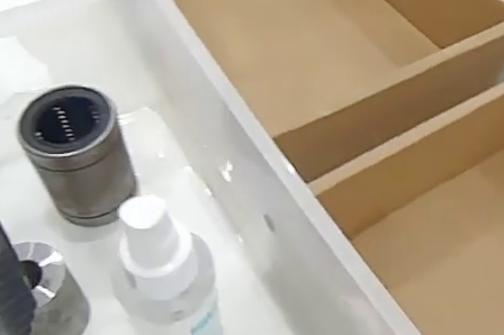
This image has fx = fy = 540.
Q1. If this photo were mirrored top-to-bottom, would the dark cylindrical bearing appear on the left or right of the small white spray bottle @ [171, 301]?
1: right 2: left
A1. 2

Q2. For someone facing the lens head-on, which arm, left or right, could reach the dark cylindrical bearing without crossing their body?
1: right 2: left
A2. 1

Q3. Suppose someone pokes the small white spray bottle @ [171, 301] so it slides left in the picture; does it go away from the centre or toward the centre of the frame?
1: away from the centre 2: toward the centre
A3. 1

